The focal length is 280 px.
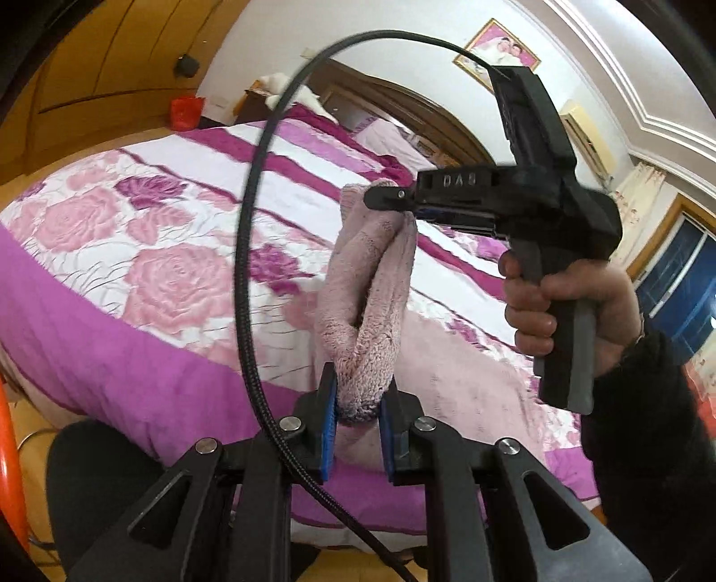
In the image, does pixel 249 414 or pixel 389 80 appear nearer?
pixel 249 414

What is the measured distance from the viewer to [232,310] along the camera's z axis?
23.4cm

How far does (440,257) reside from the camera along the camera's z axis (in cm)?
70.7

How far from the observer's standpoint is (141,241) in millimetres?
214

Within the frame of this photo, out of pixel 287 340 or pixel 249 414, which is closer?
pixel 249 414

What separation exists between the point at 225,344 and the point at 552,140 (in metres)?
0.265

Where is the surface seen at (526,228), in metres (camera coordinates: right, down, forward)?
(0.087, -0.037, 0.120)

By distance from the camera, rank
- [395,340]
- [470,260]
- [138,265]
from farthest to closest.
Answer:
1. [470,260]
2. [138,265]
3. [395,340]

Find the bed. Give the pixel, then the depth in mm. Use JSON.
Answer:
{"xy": [134, 251], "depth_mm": 202}

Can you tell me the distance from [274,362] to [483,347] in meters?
0.405

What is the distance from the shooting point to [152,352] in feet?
0.546

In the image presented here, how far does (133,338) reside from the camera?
16.0 centimetres

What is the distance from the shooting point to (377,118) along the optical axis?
1.631 m

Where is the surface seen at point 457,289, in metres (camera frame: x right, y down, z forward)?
(0.230, -0.026, 0.608)

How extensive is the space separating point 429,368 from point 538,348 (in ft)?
0.673

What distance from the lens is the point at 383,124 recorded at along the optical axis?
163.8cm

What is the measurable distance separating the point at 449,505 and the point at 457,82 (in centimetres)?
235.7

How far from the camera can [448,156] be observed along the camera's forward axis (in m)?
1.836

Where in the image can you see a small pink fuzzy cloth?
[364, 287]
